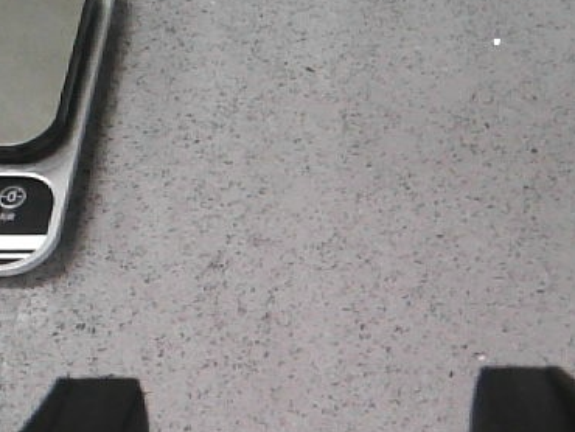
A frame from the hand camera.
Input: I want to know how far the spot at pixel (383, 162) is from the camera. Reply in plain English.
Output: The depth is 38.2 cm.
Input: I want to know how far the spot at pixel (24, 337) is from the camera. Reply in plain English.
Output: The depth is 32.8 cm.
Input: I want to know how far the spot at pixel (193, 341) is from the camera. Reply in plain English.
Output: The depth is 32.5 cm.
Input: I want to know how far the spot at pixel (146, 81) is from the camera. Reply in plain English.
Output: The depth is 41.8 cm.
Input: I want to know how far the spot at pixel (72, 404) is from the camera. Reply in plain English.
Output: The depth is 9.9 cm.
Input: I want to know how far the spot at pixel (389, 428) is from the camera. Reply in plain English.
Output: The depth is 30.1 cm.
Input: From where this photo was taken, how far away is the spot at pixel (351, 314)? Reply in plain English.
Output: 33.1 cm from the camera.
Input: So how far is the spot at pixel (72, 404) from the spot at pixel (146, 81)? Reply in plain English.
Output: About 33.7 cm, straight-line.
